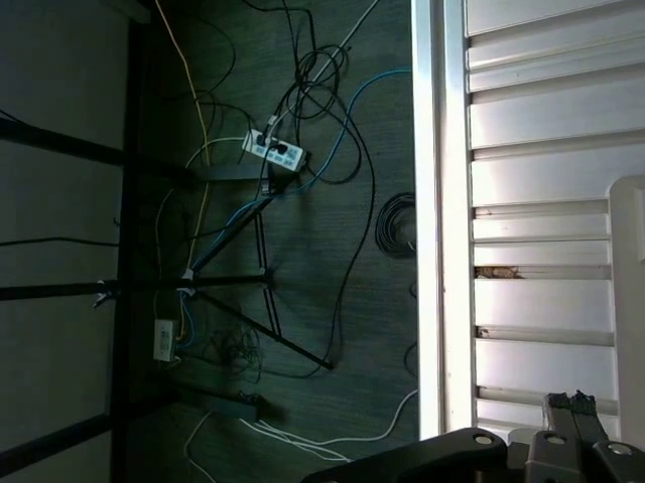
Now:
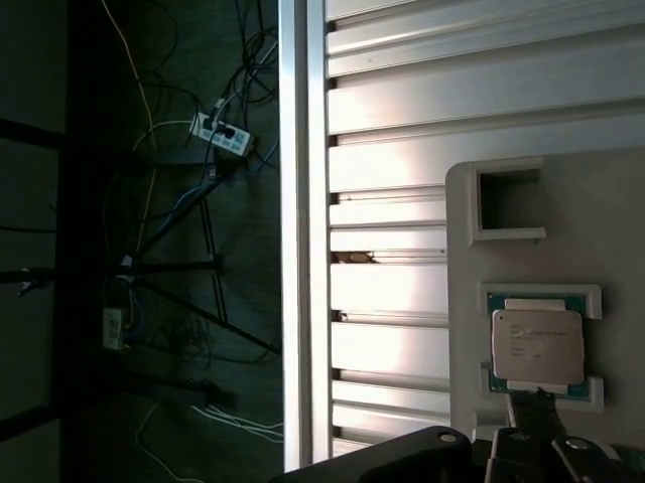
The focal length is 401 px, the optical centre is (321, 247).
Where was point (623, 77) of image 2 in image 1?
out of view
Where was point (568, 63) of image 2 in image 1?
out of view
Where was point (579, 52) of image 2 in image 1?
out of view
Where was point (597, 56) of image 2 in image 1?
out of view
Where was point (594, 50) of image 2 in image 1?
out of view
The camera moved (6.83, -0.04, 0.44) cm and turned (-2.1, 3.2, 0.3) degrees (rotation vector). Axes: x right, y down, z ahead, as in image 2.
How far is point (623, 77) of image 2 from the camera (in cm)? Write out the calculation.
In image 1: out of view, so can't triangulate
Estimated depth: about 18.7 cm
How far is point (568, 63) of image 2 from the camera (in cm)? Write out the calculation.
In image 1: out of view, so can't triangulate
Estimated depth: about 19.4 cm
